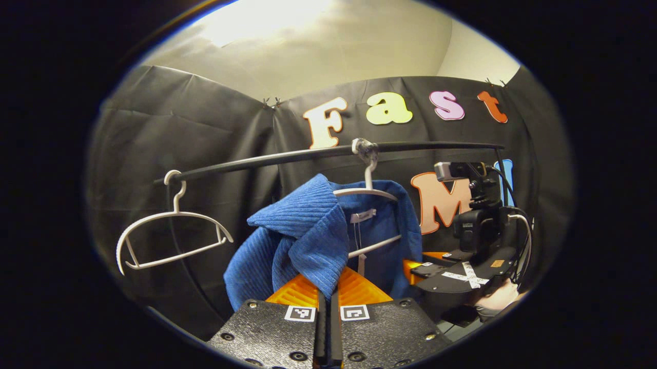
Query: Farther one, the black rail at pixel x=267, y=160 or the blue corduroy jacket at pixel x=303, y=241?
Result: The black rail
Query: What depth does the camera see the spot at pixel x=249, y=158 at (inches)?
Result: 30.2 in
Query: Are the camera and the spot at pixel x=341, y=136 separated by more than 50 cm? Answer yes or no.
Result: Yes
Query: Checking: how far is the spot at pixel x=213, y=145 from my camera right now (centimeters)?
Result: 56.0 cm
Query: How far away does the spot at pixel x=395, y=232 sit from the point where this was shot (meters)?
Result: 0.234 m
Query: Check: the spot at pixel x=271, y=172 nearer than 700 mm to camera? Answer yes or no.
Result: No
